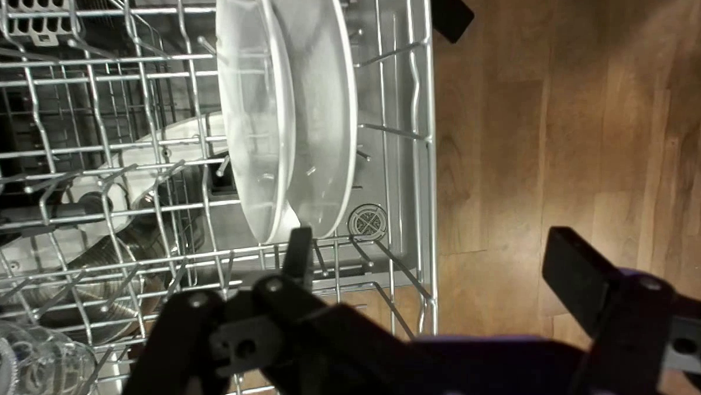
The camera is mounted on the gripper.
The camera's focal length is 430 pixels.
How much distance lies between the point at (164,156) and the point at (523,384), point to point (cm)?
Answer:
It comes to 39.7 cm.
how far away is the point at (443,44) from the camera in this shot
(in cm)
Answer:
Depth: 100.2 cm.
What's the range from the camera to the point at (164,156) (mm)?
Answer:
It's 411 mm away.
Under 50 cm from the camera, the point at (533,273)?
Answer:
No.
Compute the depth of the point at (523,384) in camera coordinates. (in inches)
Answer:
Approximately 3.3 in.
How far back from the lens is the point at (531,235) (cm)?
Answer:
Looks like 114.3 cm.
